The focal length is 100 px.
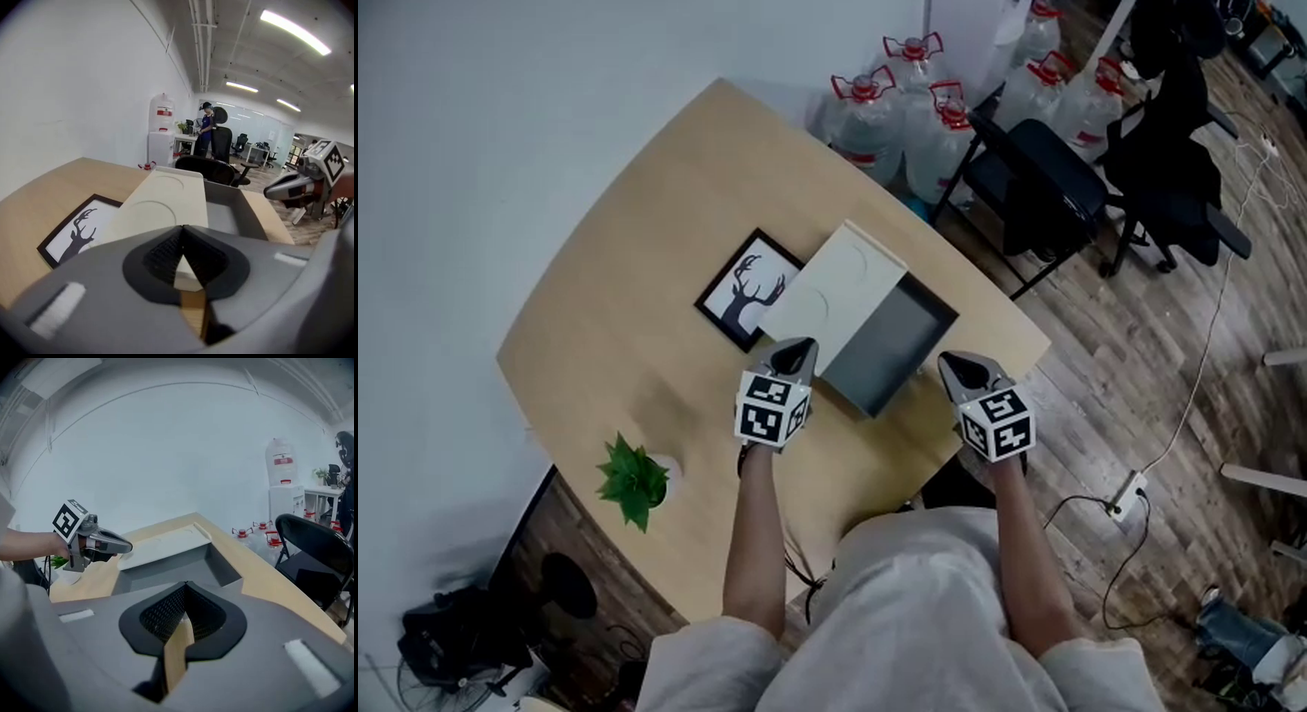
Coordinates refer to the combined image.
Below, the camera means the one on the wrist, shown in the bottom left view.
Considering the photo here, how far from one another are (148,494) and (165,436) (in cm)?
51.8

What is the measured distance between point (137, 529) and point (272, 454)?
1.50 m

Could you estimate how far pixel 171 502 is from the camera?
87.4 cm

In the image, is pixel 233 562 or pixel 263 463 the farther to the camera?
pixel 263 463

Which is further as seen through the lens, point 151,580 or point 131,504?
point 131,504

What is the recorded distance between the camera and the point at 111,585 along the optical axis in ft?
0.98

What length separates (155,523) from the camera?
3.061 ft

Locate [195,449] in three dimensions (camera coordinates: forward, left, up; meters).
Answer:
(0.720, -0.140, 0.723)

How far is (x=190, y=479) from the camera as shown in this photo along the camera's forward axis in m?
0.81

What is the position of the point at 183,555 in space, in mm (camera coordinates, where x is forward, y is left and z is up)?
(256, -16, -51)

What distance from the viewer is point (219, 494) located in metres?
0.86

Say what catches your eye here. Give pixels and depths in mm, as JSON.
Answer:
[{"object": "drawer", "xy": [163, 569], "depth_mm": 268}]

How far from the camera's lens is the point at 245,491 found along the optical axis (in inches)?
33.27

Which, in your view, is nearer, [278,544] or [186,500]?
[278,544]

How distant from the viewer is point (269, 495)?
0.84m

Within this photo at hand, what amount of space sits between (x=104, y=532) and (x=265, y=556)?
2.957 ft

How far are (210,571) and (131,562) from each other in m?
0.20

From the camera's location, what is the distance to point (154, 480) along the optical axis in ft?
2.64
